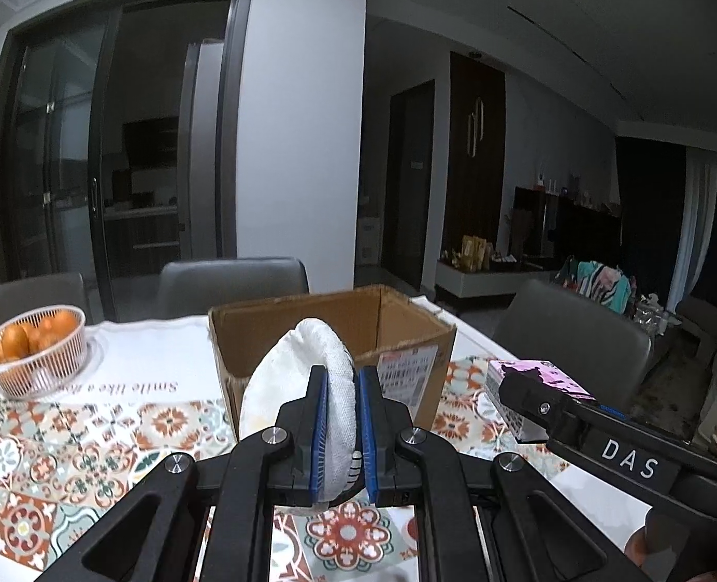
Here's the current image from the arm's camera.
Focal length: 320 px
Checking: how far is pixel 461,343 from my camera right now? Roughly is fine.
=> About 24 inches
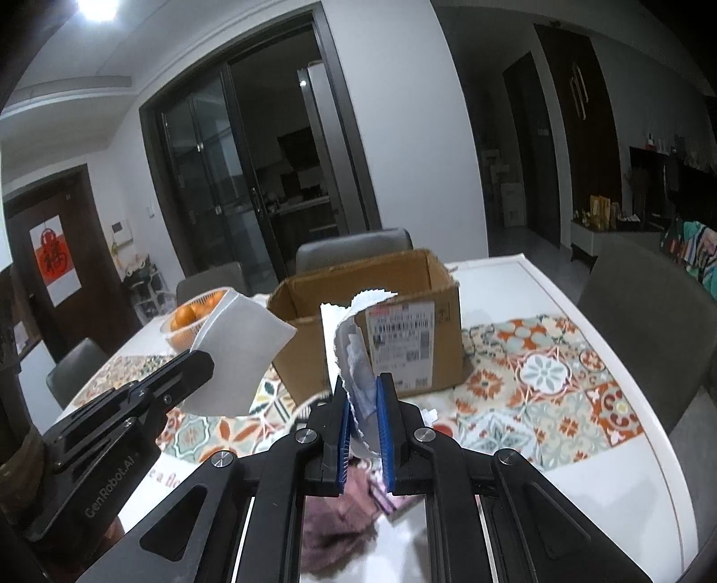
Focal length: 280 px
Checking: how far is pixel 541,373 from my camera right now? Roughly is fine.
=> About 12 inches
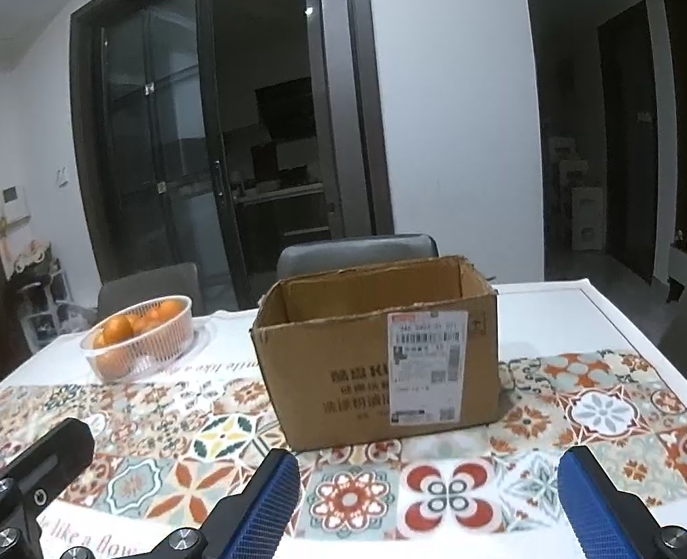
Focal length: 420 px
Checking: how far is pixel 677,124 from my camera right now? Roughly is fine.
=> About 70 inches
